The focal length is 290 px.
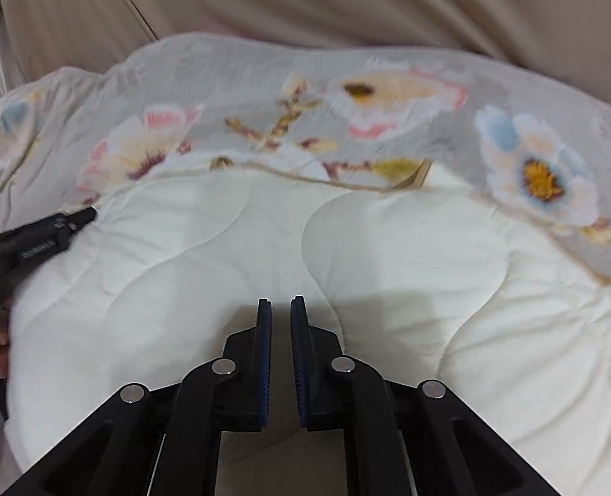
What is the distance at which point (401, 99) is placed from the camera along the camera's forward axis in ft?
0.827

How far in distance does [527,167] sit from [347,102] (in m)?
0.189

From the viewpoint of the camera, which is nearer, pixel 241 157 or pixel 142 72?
pixel 241 157

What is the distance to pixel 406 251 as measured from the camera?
6.05 inches

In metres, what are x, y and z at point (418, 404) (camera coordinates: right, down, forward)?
(0.030, 0.041, 0.065)

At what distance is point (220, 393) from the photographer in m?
0.070

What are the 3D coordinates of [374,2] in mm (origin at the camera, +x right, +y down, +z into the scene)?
(103, -325, 287)

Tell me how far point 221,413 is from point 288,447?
0.052 meters

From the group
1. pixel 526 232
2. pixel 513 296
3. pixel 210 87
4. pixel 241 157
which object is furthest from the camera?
pixel 210 87

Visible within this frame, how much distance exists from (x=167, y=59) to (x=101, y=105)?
0.123 meters

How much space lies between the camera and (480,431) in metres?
0.053

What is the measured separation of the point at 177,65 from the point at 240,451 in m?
0.453

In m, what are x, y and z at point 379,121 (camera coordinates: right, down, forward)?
(0.069, -0.113, 0.245)

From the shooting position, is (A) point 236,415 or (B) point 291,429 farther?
(B) point 291,429

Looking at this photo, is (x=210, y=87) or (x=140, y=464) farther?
(x=210, y=87)

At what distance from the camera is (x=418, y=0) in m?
0.268

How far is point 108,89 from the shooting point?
333 mm

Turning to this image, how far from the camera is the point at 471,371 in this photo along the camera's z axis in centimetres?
11.0

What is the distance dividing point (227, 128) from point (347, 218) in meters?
0.172

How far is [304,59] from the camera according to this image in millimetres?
341

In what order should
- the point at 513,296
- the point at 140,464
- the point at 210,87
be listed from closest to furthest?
the point at 140,464 → the point at 513,296 → the point at 210,87

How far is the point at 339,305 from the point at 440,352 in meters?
0.053

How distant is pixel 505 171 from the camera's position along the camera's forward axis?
0.215 metres
